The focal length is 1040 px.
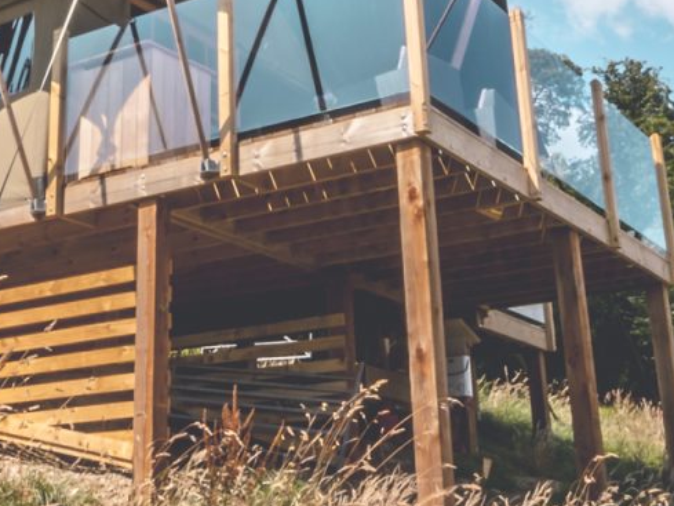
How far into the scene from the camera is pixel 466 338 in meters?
11.9

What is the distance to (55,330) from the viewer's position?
8.67m

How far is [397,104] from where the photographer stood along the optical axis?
22.9 feet

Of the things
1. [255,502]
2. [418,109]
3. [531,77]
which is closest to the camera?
[255,502]

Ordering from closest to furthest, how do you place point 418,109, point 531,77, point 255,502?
point 255,502
point 418,109
point 531,77

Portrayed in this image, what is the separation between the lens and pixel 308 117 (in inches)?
288

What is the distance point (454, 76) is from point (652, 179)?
396 centimetres

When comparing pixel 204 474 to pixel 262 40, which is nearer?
pixel 204 474

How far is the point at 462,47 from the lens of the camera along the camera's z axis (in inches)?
303

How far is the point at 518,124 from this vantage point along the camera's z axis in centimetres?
824

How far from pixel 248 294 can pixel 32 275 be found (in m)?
3.01

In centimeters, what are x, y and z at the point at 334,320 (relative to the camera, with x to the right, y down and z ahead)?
(-5, 61, 988)

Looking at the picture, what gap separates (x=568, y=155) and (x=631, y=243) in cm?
154

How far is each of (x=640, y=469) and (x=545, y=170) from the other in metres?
4.55

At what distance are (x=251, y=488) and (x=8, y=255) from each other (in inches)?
212

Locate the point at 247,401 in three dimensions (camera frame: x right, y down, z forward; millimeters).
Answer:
(-884, 1402, 10041)

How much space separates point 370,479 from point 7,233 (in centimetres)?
475

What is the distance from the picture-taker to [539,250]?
984 cm

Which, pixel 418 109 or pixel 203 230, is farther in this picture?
pixel 203 230

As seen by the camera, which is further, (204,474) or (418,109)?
(418,109)

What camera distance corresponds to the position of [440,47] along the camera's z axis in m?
7.42

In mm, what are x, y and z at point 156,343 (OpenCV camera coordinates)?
(-1341, 656, 7608)

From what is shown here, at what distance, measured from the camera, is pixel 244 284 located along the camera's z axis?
1099 cm
